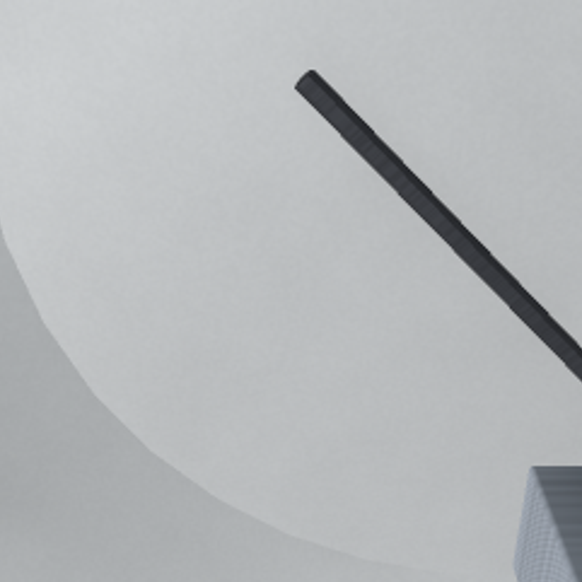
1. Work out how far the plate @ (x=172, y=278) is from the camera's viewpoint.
About 0.140 m.
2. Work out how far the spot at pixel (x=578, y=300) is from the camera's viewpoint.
About 0.144 m.
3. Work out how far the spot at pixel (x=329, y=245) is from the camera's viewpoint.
About 0.139 m.
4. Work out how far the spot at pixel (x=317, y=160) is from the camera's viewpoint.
About 0.133 m.
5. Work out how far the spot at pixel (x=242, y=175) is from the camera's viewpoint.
About 0.134 m.
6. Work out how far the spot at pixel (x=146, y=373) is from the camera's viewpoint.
About 0.147 m.
